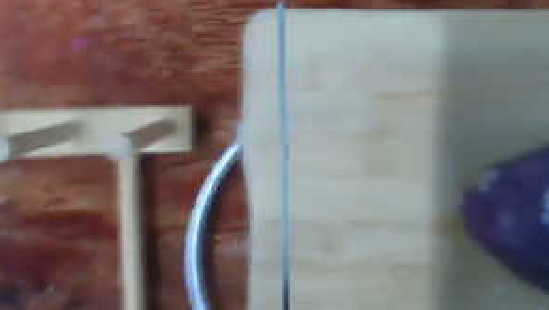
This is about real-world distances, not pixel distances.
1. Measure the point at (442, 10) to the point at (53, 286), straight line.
Around 229 millimeters, point to point.
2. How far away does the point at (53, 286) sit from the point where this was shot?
Roughly 420 millimeters from the viewpoint.
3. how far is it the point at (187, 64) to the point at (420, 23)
Somewhere around 113 millimeters.
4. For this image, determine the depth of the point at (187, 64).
410 millimeters from the camera.
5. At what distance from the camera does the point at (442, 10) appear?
About 388 millimeters from the camera.
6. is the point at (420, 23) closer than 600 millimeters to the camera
yes
